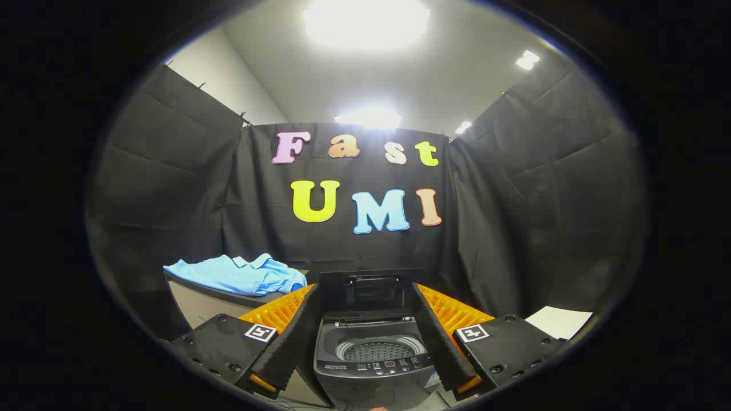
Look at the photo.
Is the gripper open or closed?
Open
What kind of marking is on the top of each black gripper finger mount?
A black-and-white square marker
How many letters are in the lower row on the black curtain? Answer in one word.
Three
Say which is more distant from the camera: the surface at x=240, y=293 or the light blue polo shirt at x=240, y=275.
Of the surface at x=240, y=293 and the light blue polo shirt at x=240, y=275, the one sitting further away is the light blue polo shirt at x=240, y=275.
